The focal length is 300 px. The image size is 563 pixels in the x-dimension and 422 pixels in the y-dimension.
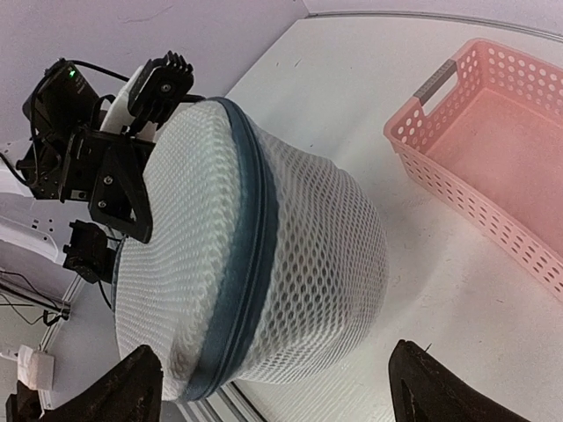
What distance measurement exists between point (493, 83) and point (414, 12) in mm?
327

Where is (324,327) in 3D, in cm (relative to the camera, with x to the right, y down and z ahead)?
(1.9, 4.6, 11.3)

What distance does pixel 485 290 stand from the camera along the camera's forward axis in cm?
24.3

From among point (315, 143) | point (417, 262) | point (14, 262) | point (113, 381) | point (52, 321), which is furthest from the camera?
point (52, 321)

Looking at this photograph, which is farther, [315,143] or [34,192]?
[315,143]

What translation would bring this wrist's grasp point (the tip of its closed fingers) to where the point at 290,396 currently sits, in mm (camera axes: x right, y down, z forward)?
(16, 155, 201)

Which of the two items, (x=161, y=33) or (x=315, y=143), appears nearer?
(x=315, y=143)

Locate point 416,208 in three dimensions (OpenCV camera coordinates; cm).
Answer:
(16.3, -0.3, 32.4)

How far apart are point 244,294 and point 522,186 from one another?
1.103 feet

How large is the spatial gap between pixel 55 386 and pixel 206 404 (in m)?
0.538

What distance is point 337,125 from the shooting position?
0.453 m

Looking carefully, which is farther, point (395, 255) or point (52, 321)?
point (52, 321)

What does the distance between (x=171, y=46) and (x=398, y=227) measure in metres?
0.591

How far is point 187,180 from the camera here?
12.3 cm

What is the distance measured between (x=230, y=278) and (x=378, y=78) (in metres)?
0.475

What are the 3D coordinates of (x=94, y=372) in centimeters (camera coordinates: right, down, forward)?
(-36.7, 32.5, 47.6)

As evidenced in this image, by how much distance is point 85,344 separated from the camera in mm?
531

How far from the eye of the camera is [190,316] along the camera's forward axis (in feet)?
0.308

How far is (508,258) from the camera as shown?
0.242 m

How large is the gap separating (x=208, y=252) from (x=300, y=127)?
43.3cm

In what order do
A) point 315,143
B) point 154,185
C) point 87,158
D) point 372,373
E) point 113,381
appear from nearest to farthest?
point 113,381 → point 154,185 → point 87,158 → point 372,373 → point 315,143

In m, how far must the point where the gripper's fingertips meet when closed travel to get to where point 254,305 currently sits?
0.024

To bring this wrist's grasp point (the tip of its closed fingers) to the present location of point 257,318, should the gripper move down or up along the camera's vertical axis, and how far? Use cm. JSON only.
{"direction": "up", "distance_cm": 1.7}

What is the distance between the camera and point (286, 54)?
648 millimetres

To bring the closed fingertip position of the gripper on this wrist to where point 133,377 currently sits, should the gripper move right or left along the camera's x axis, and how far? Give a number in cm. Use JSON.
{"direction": "left", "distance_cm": 4.4}

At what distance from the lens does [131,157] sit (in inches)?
7.99

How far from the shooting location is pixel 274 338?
0.323ft
